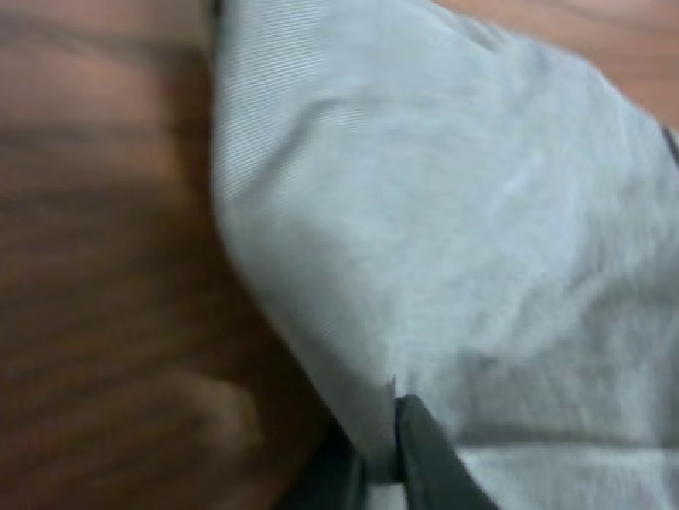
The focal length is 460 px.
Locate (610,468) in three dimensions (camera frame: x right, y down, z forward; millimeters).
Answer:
(92, 72, 146)

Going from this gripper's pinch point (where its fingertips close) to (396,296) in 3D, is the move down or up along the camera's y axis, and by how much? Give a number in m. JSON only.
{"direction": "up", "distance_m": 0.023}

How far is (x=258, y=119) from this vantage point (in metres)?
0.103

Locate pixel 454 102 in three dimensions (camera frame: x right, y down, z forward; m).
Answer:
(0.036, -0.047, 0.139)

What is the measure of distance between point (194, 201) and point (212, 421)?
0.043 m

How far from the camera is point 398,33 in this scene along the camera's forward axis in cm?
13.1

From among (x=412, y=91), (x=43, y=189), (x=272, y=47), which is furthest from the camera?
(x=412, y=91)

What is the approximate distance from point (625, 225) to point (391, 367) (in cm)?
14.2

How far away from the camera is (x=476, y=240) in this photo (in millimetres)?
134

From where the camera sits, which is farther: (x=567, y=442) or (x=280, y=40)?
(x=567, y=442)

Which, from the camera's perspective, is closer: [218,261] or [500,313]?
[218,261]

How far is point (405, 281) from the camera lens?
11.8 centimetres

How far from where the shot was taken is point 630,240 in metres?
0.188

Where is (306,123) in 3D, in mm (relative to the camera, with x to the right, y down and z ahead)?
(-8, -31, 110)

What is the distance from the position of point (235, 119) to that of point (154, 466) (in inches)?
2.70

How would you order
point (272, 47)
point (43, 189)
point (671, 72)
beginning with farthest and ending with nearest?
point (671, 72) > point (272, 47) > point (43, 189)

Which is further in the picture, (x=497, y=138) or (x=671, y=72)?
(x=671, y=72)

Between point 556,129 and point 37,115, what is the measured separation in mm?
162

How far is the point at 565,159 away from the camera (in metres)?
0.170

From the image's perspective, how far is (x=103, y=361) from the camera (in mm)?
82

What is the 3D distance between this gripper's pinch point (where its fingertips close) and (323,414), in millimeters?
14

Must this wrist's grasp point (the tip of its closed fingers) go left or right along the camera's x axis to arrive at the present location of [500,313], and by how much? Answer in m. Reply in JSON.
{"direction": "right", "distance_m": 0.040}

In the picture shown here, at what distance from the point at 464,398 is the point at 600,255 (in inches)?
3.70

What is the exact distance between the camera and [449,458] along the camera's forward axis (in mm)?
65

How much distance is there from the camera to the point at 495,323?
0.133 metres

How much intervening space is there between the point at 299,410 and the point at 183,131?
0.206ft

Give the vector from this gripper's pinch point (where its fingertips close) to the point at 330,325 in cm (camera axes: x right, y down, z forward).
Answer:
(-1.0, -1.8, 0.8)
